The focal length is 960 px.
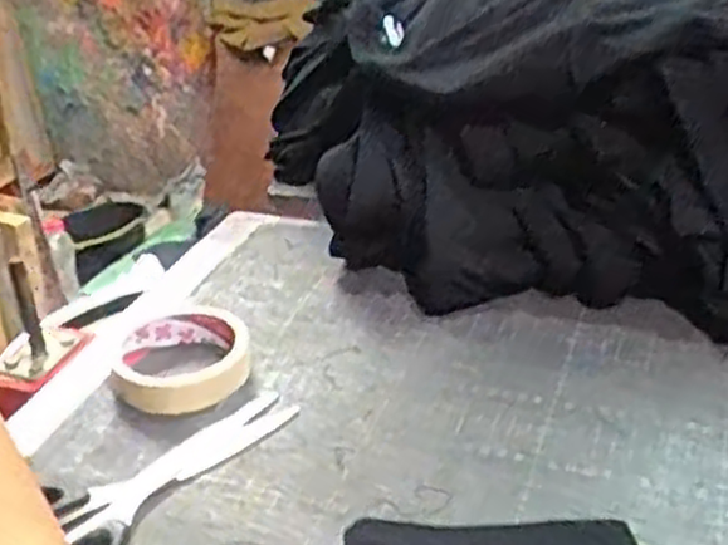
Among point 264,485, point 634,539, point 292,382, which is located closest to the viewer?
point 634,539

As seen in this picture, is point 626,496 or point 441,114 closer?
point 626,496

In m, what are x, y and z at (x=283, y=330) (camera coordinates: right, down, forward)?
(-0.058, 0.042, 0.687)

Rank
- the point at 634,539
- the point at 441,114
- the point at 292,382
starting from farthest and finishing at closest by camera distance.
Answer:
the point at 441,114, the point at 292,382, the point at 634,539

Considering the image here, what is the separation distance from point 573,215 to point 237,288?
0.850 ft

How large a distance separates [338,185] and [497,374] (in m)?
0.241

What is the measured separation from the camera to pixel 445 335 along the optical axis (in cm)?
66.8

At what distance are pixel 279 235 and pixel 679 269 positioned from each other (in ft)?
1.079

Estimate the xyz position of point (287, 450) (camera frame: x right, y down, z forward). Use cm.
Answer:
(-4.6, 10.6, 57.1)

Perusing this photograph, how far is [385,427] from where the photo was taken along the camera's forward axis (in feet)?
1.915

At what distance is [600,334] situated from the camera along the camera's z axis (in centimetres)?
65.3

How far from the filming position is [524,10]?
2.193 feet

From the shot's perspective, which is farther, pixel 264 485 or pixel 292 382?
pixel 292 382

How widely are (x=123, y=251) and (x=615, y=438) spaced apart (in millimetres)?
2324

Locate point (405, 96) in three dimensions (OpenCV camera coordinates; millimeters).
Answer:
(32, -135, 735)

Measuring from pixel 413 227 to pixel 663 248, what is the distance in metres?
0.195

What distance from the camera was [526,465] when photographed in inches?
21.54

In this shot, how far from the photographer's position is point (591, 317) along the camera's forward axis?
68.0 centimetres

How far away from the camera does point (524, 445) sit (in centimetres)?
56.4

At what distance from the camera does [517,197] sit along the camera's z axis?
27.75 inches

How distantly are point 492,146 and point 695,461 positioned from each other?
0.886 feet

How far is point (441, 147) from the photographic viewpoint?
73.2 cm

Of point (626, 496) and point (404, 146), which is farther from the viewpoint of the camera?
point (404, 146)
